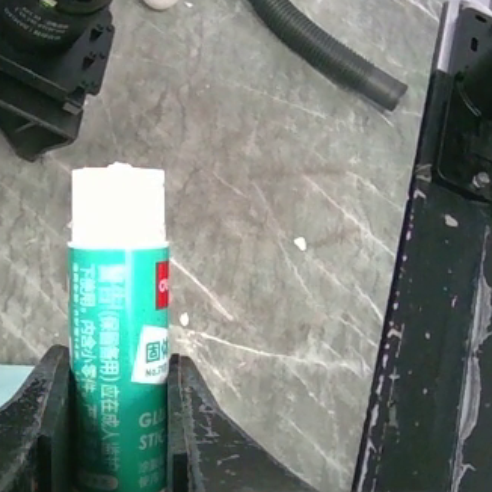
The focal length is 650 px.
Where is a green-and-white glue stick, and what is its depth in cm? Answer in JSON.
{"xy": [116, 193], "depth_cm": 11.3}
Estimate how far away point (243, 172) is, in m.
0.47
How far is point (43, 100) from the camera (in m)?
0.36
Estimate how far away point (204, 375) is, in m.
0.41
